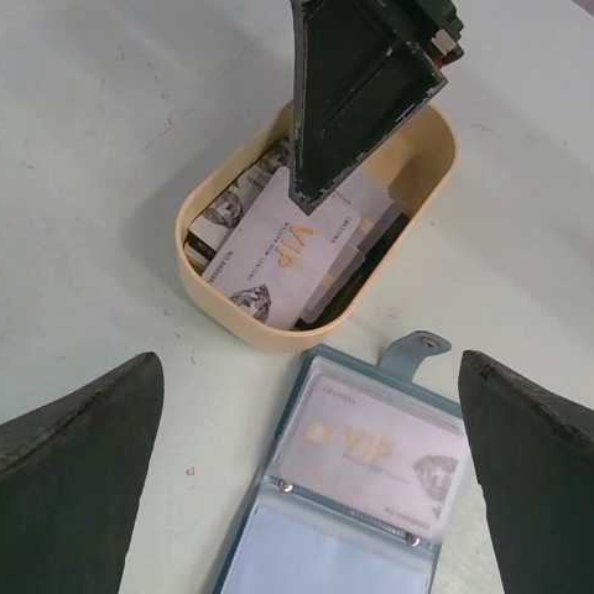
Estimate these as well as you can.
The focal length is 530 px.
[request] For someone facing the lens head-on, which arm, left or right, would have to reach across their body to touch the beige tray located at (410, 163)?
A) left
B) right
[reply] B) right
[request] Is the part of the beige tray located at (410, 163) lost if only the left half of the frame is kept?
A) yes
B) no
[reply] A) yes
